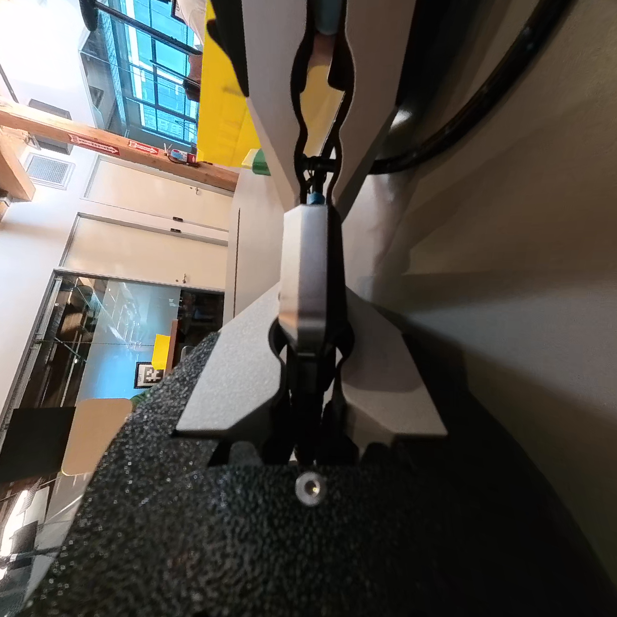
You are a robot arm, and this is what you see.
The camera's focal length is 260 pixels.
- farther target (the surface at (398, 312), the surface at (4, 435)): the surface at (4, 435)
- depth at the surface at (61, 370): 3.10 metres
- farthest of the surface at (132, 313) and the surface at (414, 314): the surface at (132, 313)
